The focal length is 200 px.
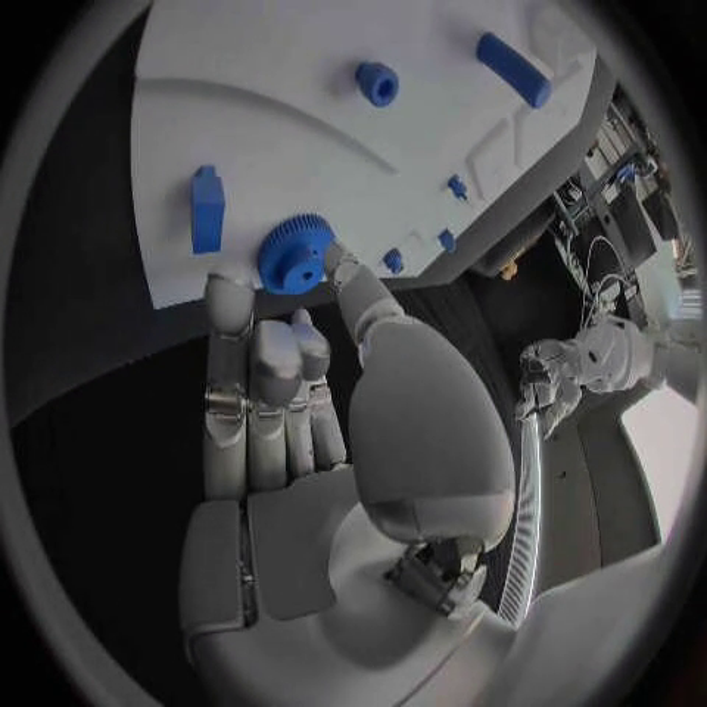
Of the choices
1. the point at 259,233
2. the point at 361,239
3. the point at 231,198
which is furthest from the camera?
the point at 361,239

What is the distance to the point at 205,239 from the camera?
6.2cm

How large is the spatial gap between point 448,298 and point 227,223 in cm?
190.5

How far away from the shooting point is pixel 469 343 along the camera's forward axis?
1.601m

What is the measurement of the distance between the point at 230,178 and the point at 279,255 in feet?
0.170

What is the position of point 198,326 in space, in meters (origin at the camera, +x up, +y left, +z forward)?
(0.020, 0.139, 0.154)

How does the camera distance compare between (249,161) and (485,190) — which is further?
(485,190)

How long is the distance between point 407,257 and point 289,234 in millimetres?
200

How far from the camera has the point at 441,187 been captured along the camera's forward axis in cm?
15.4

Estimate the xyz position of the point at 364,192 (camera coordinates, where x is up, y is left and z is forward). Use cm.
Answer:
(9.2, -1.2, 12.3)

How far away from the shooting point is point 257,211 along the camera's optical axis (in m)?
0.093

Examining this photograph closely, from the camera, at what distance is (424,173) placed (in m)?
0.129

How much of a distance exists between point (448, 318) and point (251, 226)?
1650 millimetres

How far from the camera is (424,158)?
0.374 ft

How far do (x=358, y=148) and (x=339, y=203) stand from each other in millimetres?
37

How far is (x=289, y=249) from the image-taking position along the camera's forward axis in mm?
118

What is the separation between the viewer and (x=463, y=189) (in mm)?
145

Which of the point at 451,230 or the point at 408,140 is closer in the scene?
the point at 408,140

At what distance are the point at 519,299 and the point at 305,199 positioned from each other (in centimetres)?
309.3

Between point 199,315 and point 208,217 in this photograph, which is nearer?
point 208,217

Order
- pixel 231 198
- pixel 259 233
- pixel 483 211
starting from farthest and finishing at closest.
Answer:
pixel 483 211 > pixel 259 233 > pixel 231 198

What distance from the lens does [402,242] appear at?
0.715 ft

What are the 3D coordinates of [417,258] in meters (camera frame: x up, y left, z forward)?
(0.120, -0.110, 0.289)
